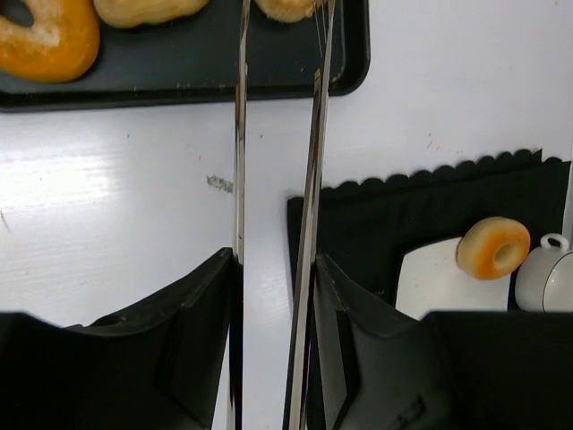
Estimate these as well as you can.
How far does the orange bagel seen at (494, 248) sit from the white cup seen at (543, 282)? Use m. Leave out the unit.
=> 0.132
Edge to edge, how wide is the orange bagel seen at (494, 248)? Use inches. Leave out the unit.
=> 3.4
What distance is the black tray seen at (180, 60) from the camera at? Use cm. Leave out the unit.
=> 29.8
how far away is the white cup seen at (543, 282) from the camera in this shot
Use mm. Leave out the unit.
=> 481
